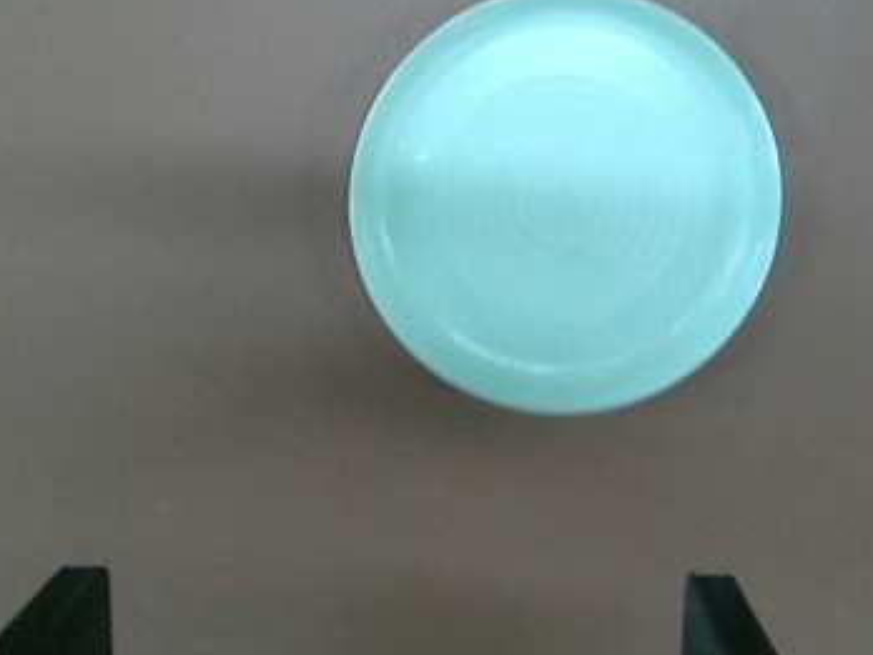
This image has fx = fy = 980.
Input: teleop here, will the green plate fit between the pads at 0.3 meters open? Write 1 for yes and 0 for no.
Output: 1
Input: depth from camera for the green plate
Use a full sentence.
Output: The distance between the camera and the green plate comes out to 0.426 meters.
